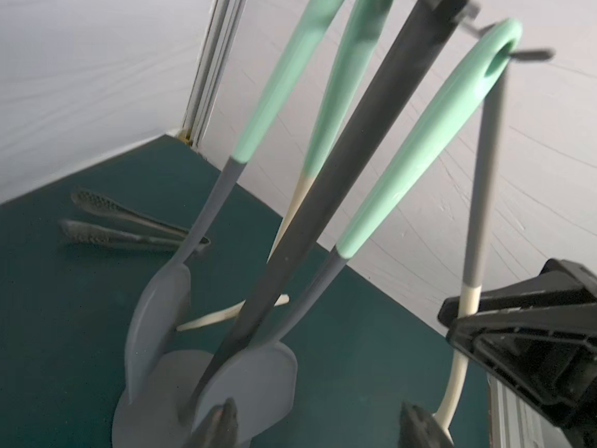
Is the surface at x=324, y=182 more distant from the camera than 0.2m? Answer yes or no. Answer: No.
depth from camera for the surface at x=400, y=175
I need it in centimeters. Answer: I'd say 13.2cm.
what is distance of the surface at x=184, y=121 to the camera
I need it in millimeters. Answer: 665mm, roughly.
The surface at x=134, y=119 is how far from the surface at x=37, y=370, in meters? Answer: They're about 0.350m apart.
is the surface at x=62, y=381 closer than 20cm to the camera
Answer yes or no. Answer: No.
